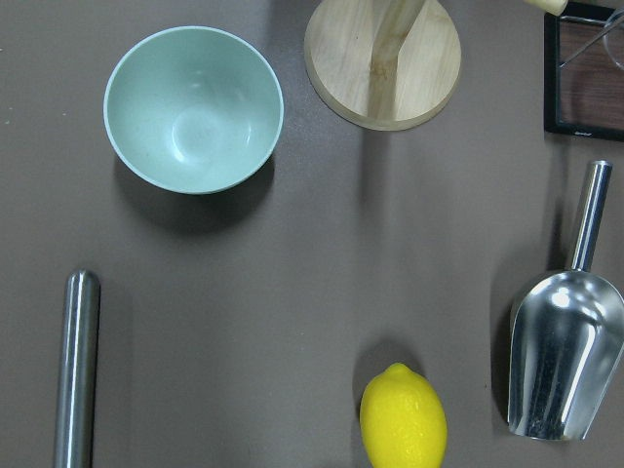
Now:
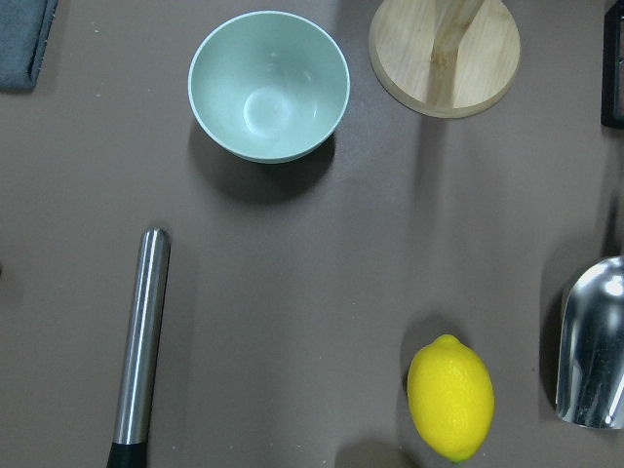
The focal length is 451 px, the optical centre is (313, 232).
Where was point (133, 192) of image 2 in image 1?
[53, 230]
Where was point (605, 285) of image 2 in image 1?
[552, 296]
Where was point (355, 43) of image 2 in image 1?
[290, 53]
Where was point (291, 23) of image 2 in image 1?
[216, 39]
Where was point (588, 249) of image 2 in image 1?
[534, 258]
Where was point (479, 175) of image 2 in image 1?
[424, 190]
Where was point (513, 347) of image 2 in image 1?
[465, 365]
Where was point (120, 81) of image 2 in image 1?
[30, 105]
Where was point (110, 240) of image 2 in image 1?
[32, 285]
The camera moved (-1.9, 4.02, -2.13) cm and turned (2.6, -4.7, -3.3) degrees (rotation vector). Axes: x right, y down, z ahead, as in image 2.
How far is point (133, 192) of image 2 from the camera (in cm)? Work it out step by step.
Match in image 1: (53, 230)
Lens distortion: small
Without the rotation = (53, 230) rotated by (-2.6, 4.7, 3.3) degrees = (100, 237)
Parallax in y = 237 - 192 = 45 px
Pixels from centre = 237 - 232 = 5 px
Depth = (focal length · move down - pixels from centre · move ahead) / parallax = (451 · 4.02 - 5 · (-2.13)) / 45 = (1813.02 - (-10.65)) / 45 = 1823.67 / 45 = 40.5 cm
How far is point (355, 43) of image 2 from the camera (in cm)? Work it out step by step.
Match in image 1: (290, 53)
Lens distortion: small
Without the rotation = (290, 53) rotated by (-2.6, 4.7, 3.3) degrees = (337, 76)
Parallax in y = 76 - 43 = 33 px
Pixels from centre = 76 - 232 = -156 px
Depth = (focal length · move down - pixels from centre · move ahead) / parallax = (451 · 4.02 - (-156) · (-2.13)) / 33 = (1813.02 - 332.28) / 33 = 1480.74 / 33 = 44.9 cm
